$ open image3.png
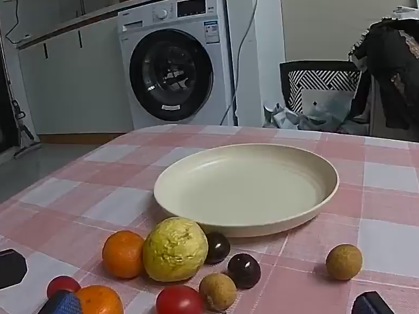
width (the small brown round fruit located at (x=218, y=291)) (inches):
0.9
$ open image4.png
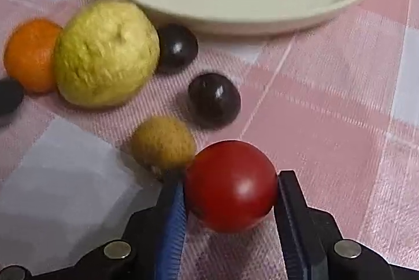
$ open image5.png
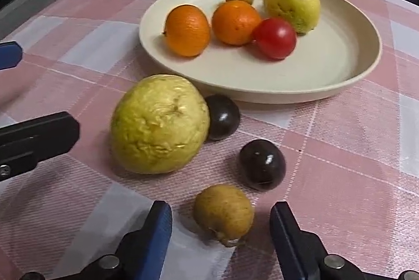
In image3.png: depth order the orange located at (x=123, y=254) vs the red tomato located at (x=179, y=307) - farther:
orange
